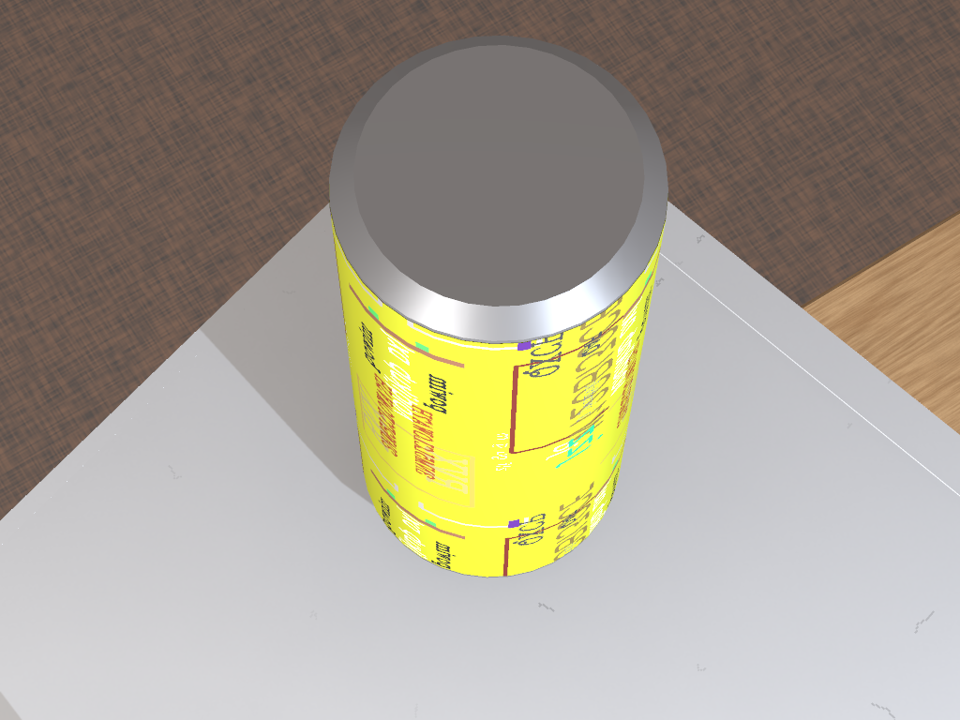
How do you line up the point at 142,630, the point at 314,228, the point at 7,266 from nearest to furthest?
1. the point at 142,630
2. the point at 314,228
3. the point at 7,266

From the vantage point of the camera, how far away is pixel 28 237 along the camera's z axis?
1751 millimetres

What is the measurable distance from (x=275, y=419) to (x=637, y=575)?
0.269 ft

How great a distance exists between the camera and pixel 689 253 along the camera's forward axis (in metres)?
0.504

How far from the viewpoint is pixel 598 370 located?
384 millimetres

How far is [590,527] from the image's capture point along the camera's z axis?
0.471 meters

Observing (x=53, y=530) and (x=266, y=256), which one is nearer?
(x=53, y=530)

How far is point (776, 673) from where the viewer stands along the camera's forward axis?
1.544 feet

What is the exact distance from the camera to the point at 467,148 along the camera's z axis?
14.34 inches

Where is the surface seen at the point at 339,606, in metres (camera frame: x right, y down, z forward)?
(-0.028, 0.050, 0.476)

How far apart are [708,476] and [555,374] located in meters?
0.120

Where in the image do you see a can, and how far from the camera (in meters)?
[495,294], 0.355 meters

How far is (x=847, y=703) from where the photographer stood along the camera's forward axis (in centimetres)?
46.9

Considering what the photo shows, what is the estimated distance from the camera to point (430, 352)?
1.203 ft

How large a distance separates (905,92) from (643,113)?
147.0 centimetres

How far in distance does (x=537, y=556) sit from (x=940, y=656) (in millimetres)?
84

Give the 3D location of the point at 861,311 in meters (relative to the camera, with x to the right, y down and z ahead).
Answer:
(0.164, -0.021, 1.012)

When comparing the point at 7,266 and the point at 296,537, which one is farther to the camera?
the point at 7,266
